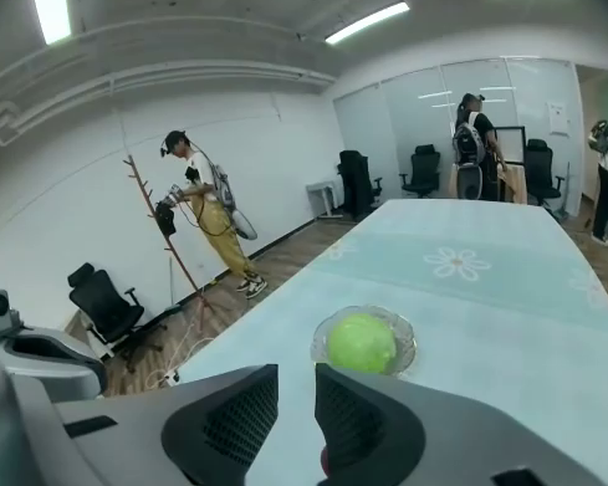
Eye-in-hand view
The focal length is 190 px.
range to the spot at <274, 356>: 32 cm.
the spot at <300, 379> depth (from camera): 26 cm.
distance from camera to the spot at <228, 279>: 247 cm.
true distance the dish @ <408, 325> to the spot at <300, 379>: 21 cm.
Euclidean the spot at <165, 290>–the vegetable @ <359, 341>: 263 cm.
depth order the vegetable @ <359, 341> vs the dish @ <408, 325> - farther: The dish.
